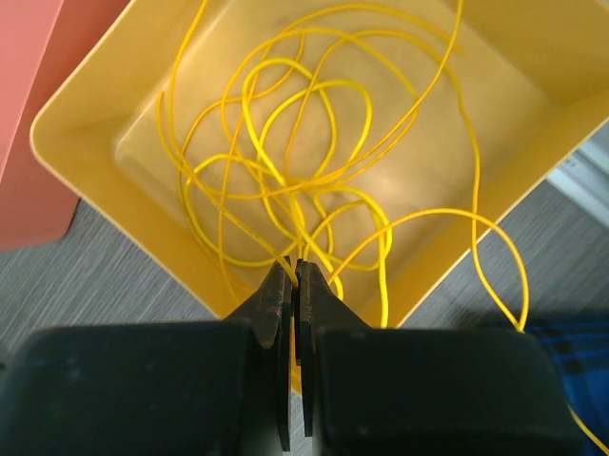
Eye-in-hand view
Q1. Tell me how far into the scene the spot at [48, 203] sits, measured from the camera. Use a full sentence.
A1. The estimated depth of the spot at [48, 203] from the camera is 7.8 inches.

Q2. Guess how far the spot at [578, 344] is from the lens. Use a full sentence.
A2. The image puts the spot at [578, 344] at a depth of 7.0 inches.

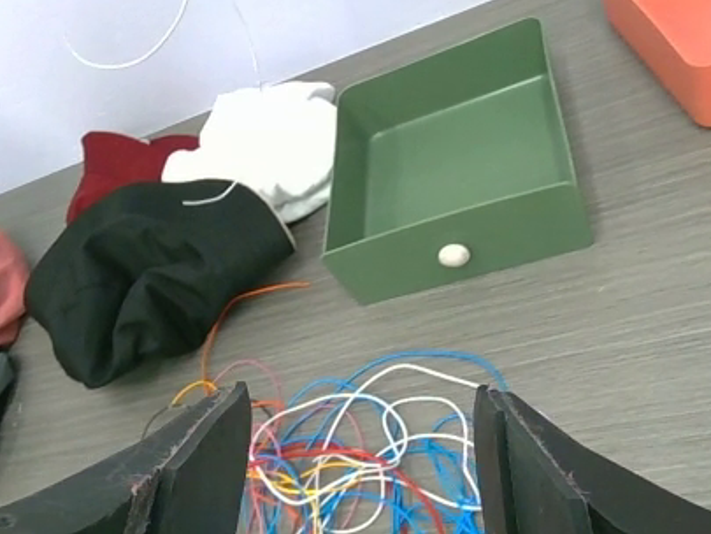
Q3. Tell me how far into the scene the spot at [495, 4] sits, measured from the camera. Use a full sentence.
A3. The estimated depth of the spot at [495, 4] from the camera is 27.3 inches.

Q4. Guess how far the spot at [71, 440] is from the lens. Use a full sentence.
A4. The image puts the spot at [71, 440] at a depth of 24.0 inches.

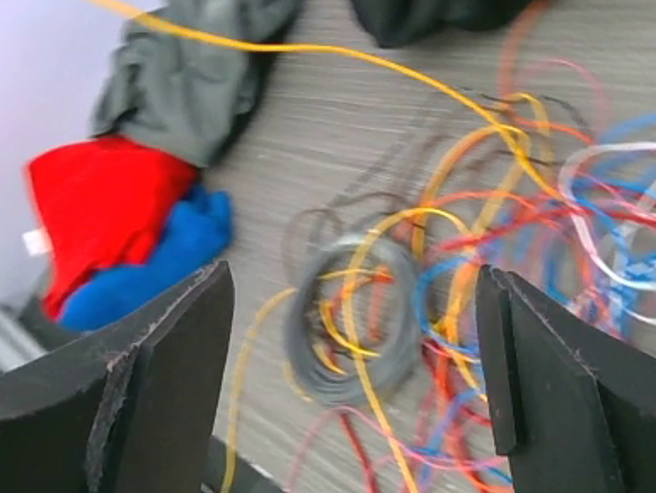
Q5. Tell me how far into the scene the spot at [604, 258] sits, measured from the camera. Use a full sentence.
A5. The estimated depth of the spot at [604, 258] from the camera is 14.3 inches.

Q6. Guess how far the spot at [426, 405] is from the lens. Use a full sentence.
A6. The image puts the spot at [426, 405] at a depth of 15.9 inches.

